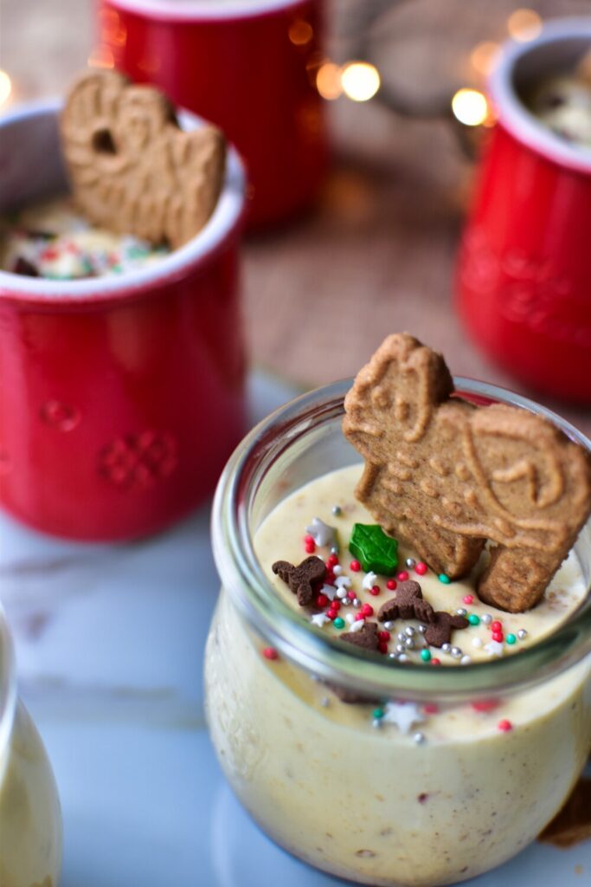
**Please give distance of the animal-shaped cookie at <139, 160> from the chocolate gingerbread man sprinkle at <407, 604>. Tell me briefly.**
Close to 14.2 cm.

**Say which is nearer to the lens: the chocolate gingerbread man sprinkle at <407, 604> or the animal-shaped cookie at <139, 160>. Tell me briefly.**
The chocolate gingerbread man sprinkle sits closer.

